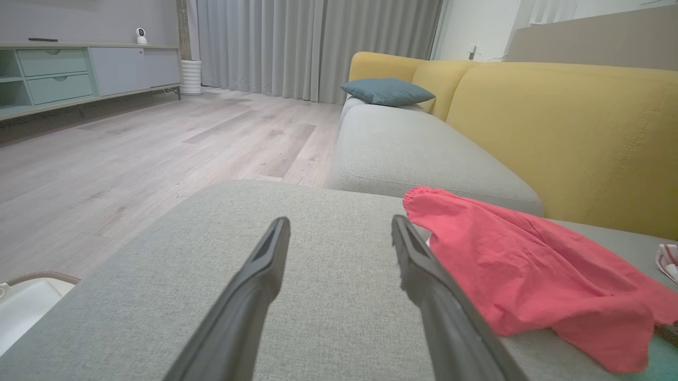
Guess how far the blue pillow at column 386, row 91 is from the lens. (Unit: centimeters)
161.2

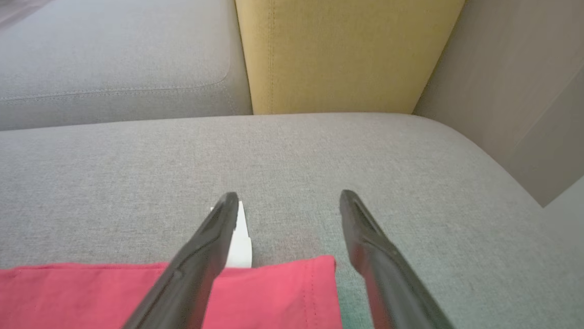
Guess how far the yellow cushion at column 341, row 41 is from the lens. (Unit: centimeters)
35.9

